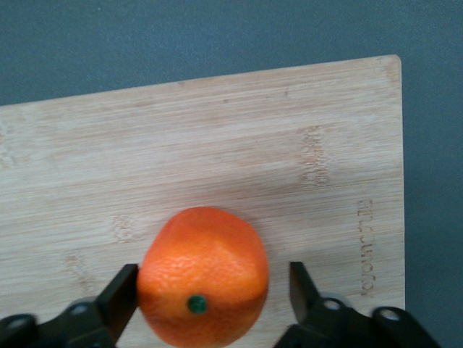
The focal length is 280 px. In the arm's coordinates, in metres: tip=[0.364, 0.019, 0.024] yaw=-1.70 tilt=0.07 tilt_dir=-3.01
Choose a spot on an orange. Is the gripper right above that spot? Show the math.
Orange: pixel (203, 278)
Going straight down, the gripper lands at: (216, 283)
Error right in the picture: about -0.003 m
Error up in the picture: about 0.025 m
Picture right, in the arm's axes = (cos(yaw), sin(yaw)) = (cos(-1.70), sin(-1.70)) = (-0.129, -0.992)
Picture up, in the arm's axes = (-sin(yaw), cos(yaw)) = (0.992, -0.129)
Move = error right * picture right + error up * picture up = -0.003 * (-0.129, -0.992) + 0.025 * (0.992, -0.129) = (0.025, 0.000) m
New position = tip + move = (0.364, 0.019) + (0.025, 0.000) = (0.389, 0.019) m
Distance to move = sqrt(0.025^2 + 0.000^2) = 0.025 m
Lined up (within 0.02 m)? 0.025 >= 0.02, so no
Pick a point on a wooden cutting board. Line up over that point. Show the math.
Wooden cutting board: pixel (293, 148)
Going straight down, the gripper lands at: (216, 283)
Error right in the picture: about 0.048 m
Error up in the picture: about 0.077 m
Picture right, in the arm's axes = (cos(yaw), sin(yaw)) = (cos(-1.70), sin(-1.70)) = (-0.129, -0.992)
Picture up, in the arm's axes = (-sin(yaw), cos(yaw)) = (0.992, -0.129)
Move = error right * picture right + error up * picture up = 0.048 * (-0.129, -0.992) + 0.077 * (0.992, -0.129) = (0.070, -0.058) m
New position = tip + move = (0.364, 0.019) + (0.070, -0.058) = (0.434, -0.039) m
Distance to move = sqrt(0.070^2 + (-0.058)^2) = 0.091 m
Already lined up (within 0.02 m)? 0.091 >= 0.02, so no
